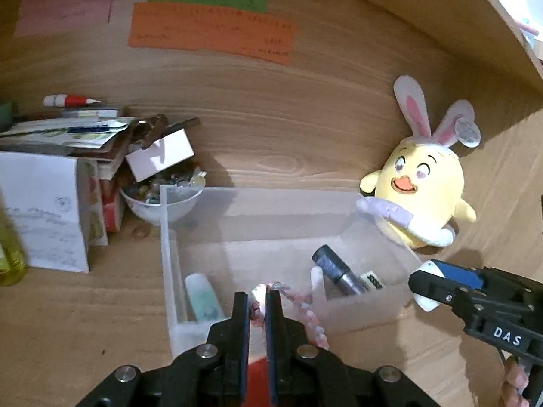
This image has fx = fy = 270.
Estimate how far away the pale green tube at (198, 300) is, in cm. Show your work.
Actual span ≈ 2.7 cm
Edges: (189, 305), (215, 292)
Span in pixels = √((215 - 189)² + (305 - 292)²) = 29 px
Distance from the camera = focal length × actual span / span in pixels = 270 × 2.7 / 29 = 25.1 cm
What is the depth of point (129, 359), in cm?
18.5
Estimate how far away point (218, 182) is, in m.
0.388
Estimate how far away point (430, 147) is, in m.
0.323
